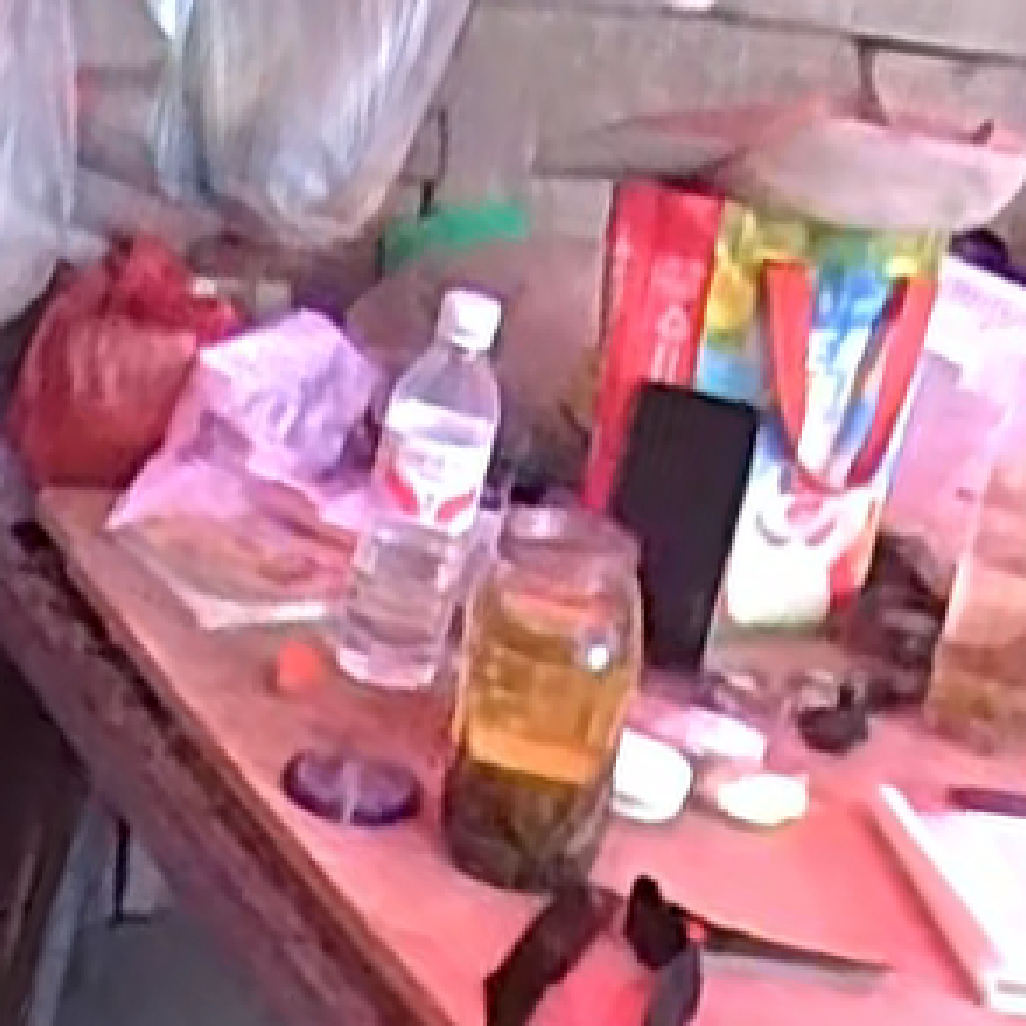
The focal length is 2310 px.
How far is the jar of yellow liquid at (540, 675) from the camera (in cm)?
113.4
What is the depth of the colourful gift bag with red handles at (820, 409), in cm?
145.4
